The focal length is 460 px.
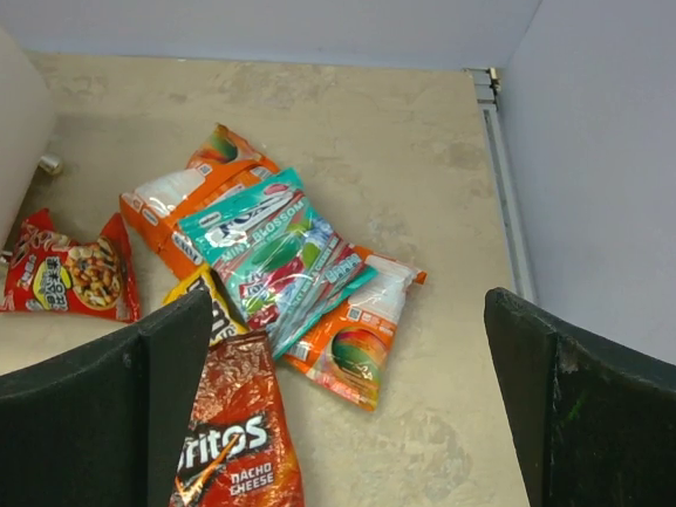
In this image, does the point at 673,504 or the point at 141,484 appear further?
the point at 141,484

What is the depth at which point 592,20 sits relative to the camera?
45.2 cm

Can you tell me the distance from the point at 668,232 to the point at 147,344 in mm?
380

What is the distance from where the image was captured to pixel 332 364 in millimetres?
442

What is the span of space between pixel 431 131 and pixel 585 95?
19.4 centimetres

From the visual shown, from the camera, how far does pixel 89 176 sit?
544 mm

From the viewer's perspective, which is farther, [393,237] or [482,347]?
[393,237]

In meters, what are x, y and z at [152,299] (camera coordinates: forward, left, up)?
(0.486, 0.193, -0.048)

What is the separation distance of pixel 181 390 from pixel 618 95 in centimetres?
44.6

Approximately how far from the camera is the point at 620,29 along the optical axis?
1.330 feet

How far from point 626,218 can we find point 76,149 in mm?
599

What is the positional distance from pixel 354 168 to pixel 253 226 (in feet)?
0.542

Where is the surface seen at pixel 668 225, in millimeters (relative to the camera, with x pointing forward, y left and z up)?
(341, -253, 21)

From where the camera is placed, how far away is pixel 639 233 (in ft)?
1.221

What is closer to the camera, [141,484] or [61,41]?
[141,484]

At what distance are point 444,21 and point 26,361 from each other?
2.046ft

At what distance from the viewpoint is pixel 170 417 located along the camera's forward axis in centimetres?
11.7

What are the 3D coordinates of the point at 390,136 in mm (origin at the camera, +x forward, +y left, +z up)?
(595, -69, 152)

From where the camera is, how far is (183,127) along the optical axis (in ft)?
1.911

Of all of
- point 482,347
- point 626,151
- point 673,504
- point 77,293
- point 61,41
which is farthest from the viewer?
point 61,41

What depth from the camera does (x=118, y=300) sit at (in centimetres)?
45.7

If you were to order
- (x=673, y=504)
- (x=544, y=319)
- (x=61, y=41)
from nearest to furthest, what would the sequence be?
(x=673, y=504), (x=544, y=319), (x=61, y=41)

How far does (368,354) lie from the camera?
442 mm
